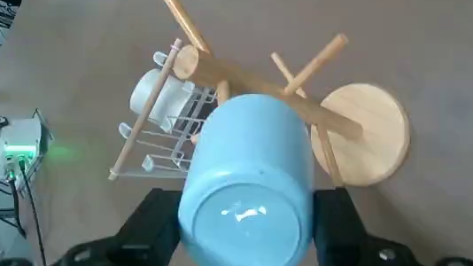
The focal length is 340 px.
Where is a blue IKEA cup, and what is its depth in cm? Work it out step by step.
Pixel: (246, 201)
Endpoints: (185, 188), (312, 191)
Apparent span = sqrt((312 - 185)^2 + (191 - 188)^2) = 127 px
True span ≈ 4.6 cm
Depth = focal length * true span / apparent span = 340 * 4.6 / 127 = 12.3 cm
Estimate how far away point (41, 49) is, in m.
1.250
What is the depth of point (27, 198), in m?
1.043
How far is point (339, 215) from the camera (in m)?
0.116
